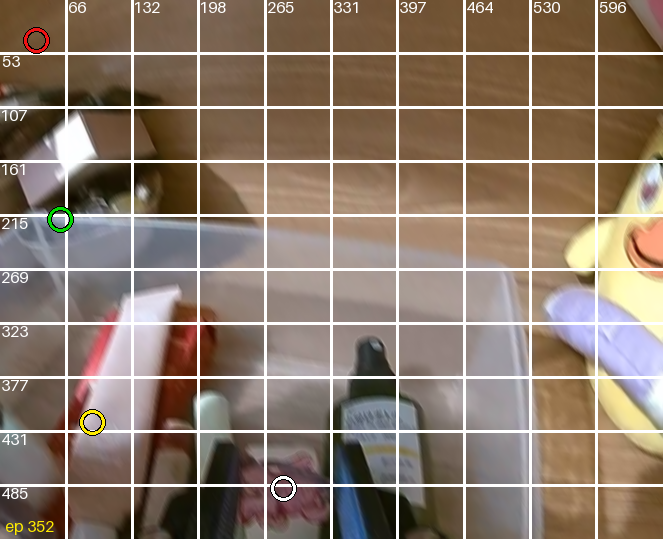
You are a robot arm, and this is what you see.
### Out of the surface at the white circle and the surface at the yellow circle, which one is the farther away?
the surface at the yellow circle

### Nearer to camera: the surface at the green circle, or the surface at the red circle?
the surface at the green circle

